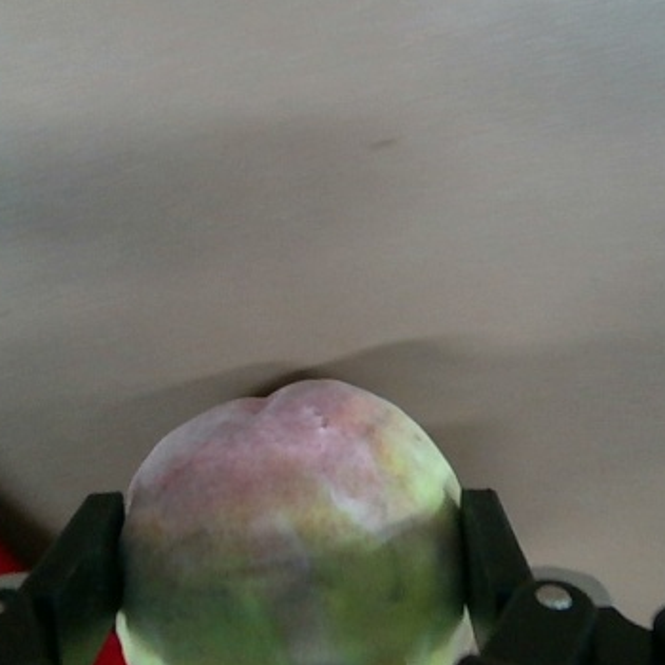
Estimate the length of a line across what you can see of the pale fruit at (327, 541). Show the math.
Actual span ≈ 6.3 cm
Opposite edges: (124, 541), (458, 541)
Apparent span = 458 - 124 = 334 px
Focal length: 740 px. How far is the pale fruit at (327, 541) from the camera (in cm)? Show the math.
Distance from the camera = focal length * actual span / apparent span = 740 * 6.3 / 334 = 14.0 cm
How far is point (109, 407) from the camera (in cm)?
19.0
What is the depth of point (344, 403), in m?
0.15
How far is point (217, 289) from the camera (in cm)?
18.3
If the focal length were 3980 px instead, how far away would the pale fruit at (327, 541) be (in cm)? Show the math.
Distance from the camera = focal length * actual span / apparent span = 3980 * 6.3 / 334 = 75.1 cm
